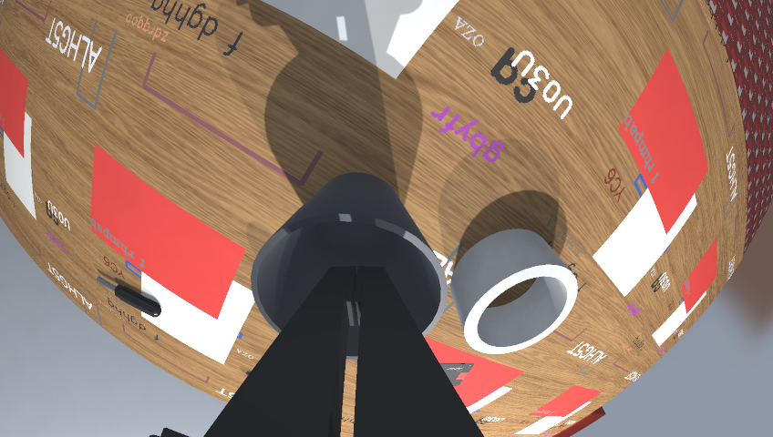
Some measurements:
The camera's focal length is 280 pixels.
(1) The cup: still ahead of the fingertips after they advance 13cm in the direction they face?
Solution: No
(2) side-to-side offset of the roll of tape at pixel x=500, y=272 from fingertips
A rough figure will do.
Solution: Probably 9cm to the right.
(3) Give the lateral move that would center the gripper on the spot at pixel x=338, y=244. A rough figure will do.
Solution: That's 2cm to the left.
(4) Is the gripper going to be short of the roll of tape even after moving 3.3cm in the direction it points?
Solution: Yes
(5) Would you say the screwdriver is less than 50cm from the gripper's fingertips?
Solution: Yes
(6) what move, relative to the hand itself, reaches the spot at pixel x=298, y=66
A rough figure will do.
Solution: The fingertips need to go 4cm to the left, 8cm up and 9cm forward.
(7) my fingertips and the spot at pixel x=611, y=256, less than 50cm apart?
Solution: Yes
